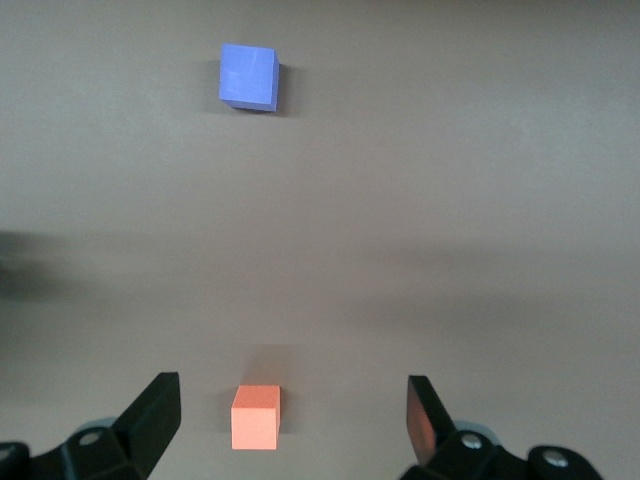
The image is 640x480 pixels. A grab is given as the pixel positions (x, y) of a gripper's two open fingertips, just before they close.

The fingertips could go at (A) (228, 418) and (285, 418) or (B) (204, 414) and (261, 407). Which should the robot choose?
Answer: A

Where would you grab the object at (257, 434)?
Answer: [[228, 414], [285, 415]]

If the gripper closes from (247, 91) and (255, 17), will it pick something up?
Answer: No

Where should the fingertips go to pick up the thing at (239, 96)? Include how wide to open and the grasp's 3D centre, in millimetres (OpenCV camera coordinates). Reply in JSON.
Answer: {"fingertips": [[216, 77], [284, 84]], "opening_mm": 82, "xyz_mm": [-87, -194, 466]}

